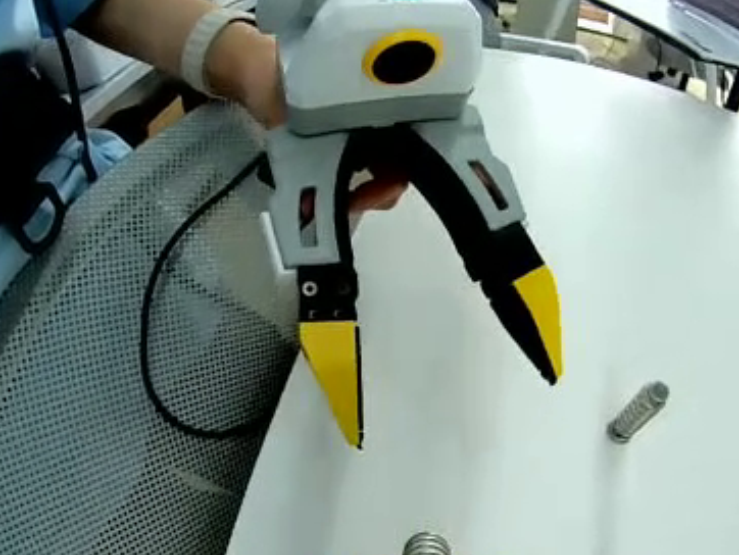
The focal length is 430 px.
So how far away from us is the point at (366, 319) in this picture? The depth is 293 mm.
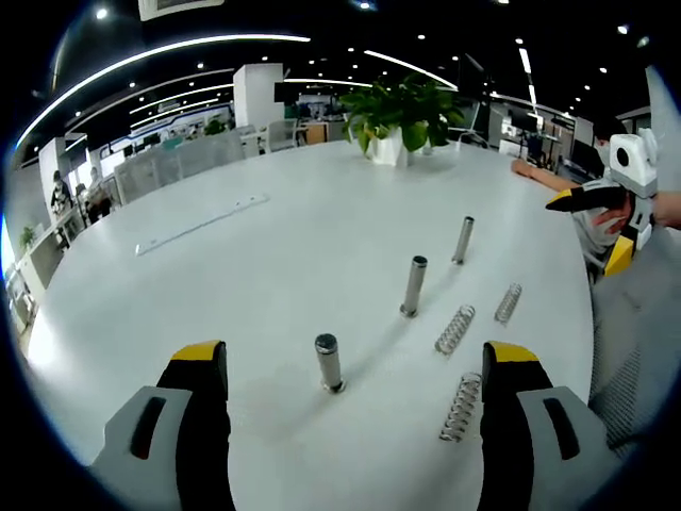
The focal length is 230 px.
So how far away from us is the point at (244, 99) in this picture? The depth is 3474 mm.
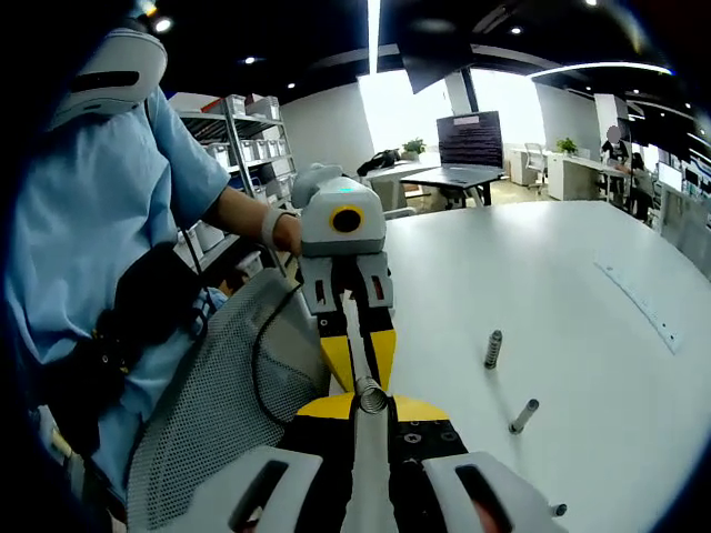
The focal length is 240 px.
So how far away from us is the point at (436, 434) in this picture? The depth is 72 mm.
